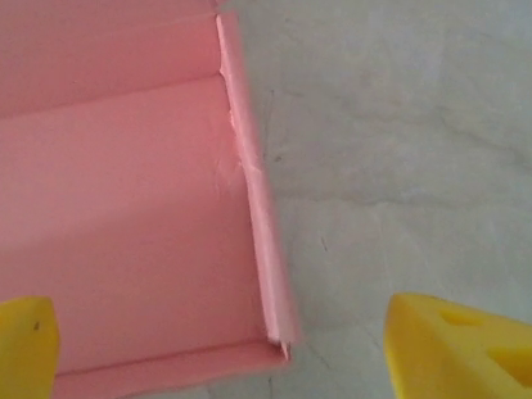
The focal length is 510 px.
Q: In a straight line, how far is the salmon-pink die-cut card paper box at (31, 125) from the fingertips?
[a] 8.9 centimetres
[b] 4.0 centimetres
[c] 5.9 centimetres
[d] 13.4 centimetres
A: d
